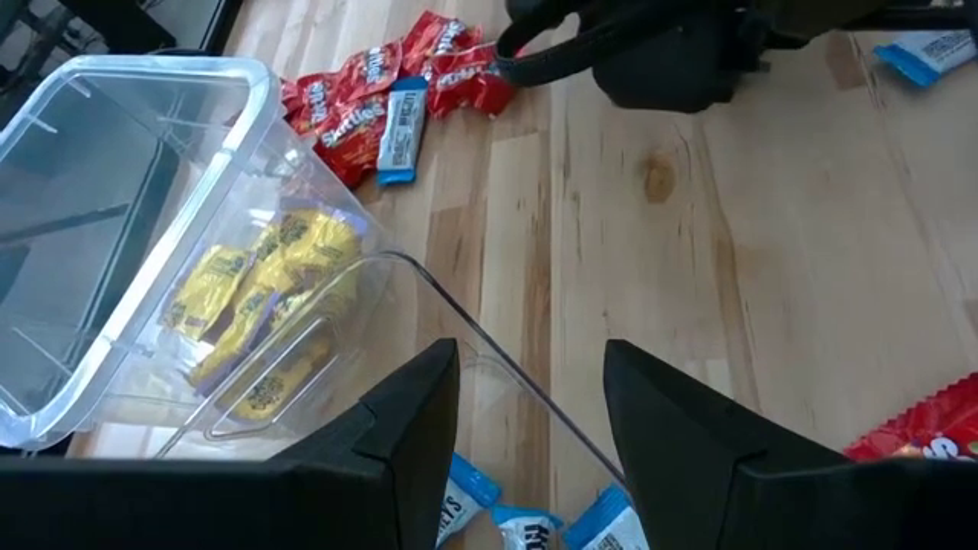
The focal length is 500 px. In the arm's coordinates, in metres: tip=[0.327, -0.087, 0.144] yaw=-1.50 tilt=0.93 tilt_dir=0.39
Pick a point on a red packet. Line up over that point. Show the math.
Red packet: at (932, 433)
Going straight down, the gripper lands at: (643, 468)
Gap right in the image ≈ 0.113 m
Gap up in the image ≈ 0.006 m
Image right, in the arm's axes = (cos(yaw), sin(yaw)) = (cos(-1.50), sin(-1.50)) = (0.071, -0.997)
Image up, in the arm's axes = (-sin(yaw), cos(yaw)) = (0.997, 0.071)
Move = gap right × image right + gap up × image up = 0.113 × (0.071, -0.997) + 0.006 × (0.997, 0.071) = (0.014, -0.112) m
Target = tip + move = (0.327, -0.087) + (0.014, -0.112) = (0.341, -0.199) m
Length of the move = √(0.014² + (-0.112)²) = 0.113 m
Lined up before the move (within 0.02 m)? 0.113 ≥ 0.02, so no
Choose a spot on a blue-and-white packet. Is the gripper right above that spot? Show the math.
Blue-and-white packet: at (605, 527)
Going straight down, the gripper lands at: (643, 468)
Gap right in the image ≈ -0.018 m
Gap up in the image ≈ -0.025 m
Image right, in the arm's axes = (cos(yaw), sin(yaw)) = (cos(-1.50), sin(-1.50)) = (0.071, -0.997)
Image up, in the arm's axes = (-sin(yaw), cos(yaw)) = (0.997, 0.071)
Move = gap right × image right + gap up × image up = -0.018 × (0.071, -0.997) + (-0.025) × (0.997, 0.071) = (-0.026, 0.016) m
Target = tip + move = (0.327, -0.087) + (-0.026, 0.016) = (0.301, -0.071) m
Length of the move = √((-0.026)² + 0.016²) = 0.031 m
Lined up (within 0.02 m)? 0.031 ≥ 0.02, so no
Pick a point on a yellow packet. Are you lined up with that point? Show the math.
Yellow packet: at (205, 295)
Going straight down, the gripper lands at: (643, 468)
Gap right in the image ≈ -0.295 m
Gap up in the image ≈ 0.134 m
Image right, in the arm's axes = (cos(yaw), sin(yaw)) = (cos(-1.50), sin(-1.50)) = (0.071, -0.997)
Image up, in the arm's axes = (-sin(yaw), cos(yaw)) = (0.997, 0.071)
Move = gap right × image right + gap up × image up = -0.295 × (0.071, -0.997) + 0.134 × (0.997, 0.071) = (0.113, 0.304) m
Target = tip + move = (0.327, -0.087) + (0.113, 0.304) = (0.440, 0.217) m
Length of the move = √(0.113² + 0.304²) = 0.324 m
Lined up (within 0.02 m)? 0.324 ≥ 0.02, so no
